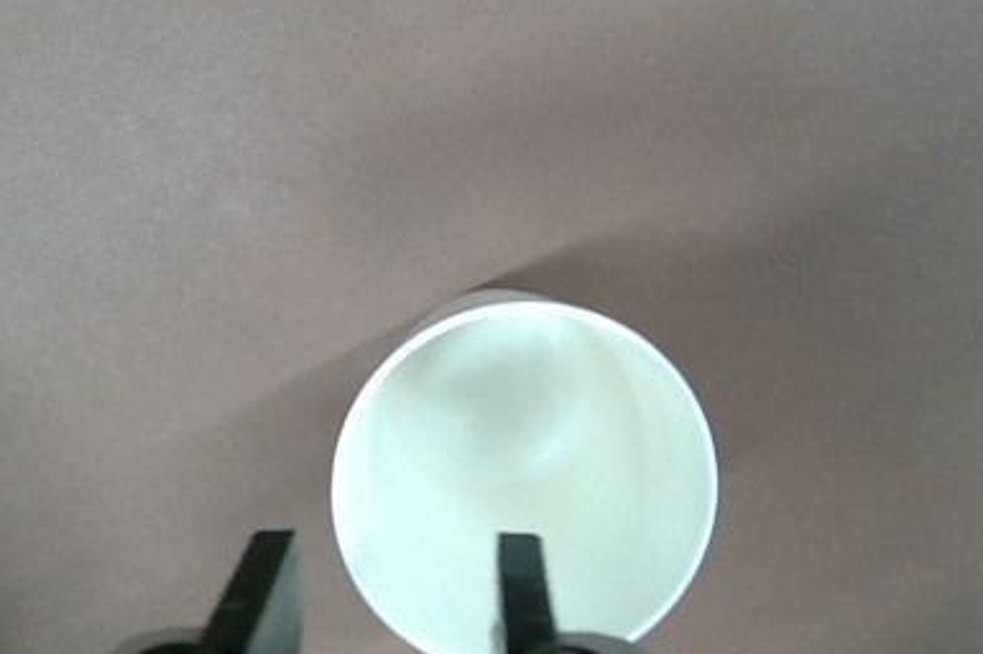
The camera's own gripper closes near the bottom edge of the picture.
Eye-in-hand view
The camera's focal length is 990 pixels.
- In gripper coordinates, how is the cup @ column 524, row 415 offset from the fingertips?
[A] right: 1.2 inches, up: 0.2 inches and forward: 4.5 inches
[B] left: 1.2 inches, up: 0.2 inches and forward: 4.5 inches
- A
